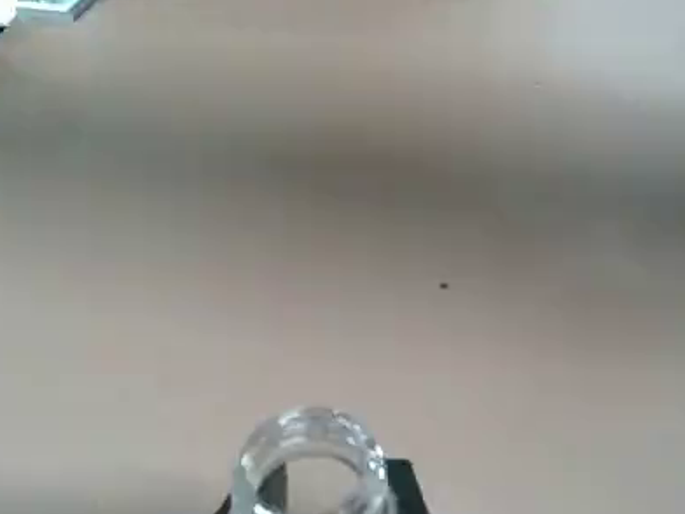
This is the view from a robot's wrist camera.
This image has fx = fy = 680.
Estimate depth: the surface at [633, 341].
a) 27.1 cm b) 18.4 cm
a
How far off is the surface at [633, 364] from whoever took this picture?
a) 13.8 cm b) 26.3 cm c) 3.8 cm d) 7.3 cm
b
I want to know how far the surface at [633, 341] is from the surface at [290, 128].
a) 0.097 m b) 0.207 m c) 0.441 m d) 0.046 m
b
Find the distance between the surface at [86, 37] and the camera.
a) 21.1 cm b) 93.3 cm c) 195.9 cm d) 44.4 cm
d
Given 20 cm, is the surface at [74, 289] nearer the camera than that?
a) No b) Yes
a
